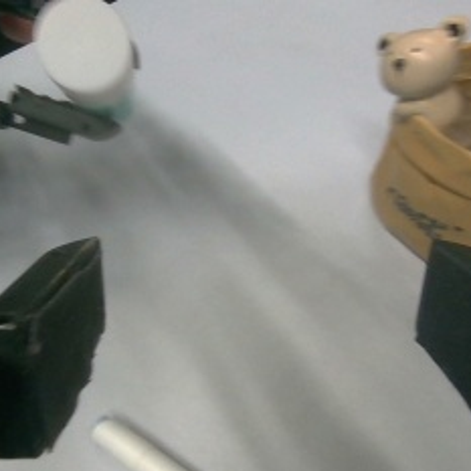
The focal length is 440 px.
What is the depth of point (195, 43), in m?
0.38
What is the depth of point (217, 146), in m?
0.30
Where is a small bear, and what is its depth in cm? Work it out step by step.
Position in the image: (419, 53)
Edge pixels: (381, 65), (455, 73)
Apparent size = √((455 - 381)² + (73 - 65)²) = 74 px
Real size ≈ 2.6 cm
Distance = focal length · real size / apparent size = 440 · 2.6 / 74 = 15.5 cm
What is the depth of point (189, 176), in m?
0.29
